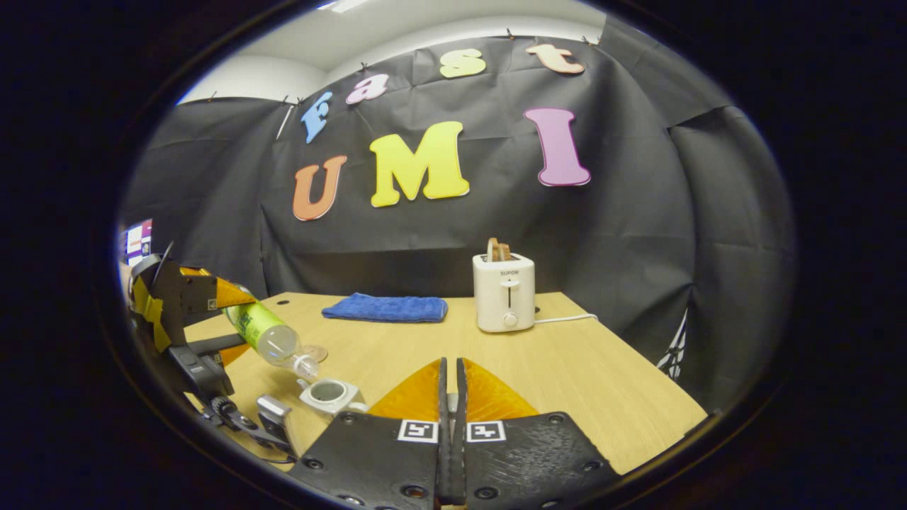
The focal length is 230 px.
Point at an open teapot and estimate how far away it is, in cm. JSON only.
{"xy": [327, 393], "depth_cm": 21.2}
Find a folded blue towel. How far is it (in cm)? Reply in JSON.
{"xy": [385, 309], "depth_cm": 63.4}
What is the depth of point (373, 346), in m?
0.456
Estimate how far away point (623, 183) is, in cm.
51.9
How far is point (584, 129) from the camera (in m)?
0.497
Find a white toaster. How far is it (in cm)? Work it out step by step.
Pixel: (504, 291)
Endpoints: (474, 294), (533, 291)
Apparent span = √((533 − 474)² + (294 − 291)²) = 59 px
True span ≈ 12.7 cm
Distance from the camera = focal length × true span ÷ apparent span = 230 × 12.7 ÷ 59 = 49.5 cm
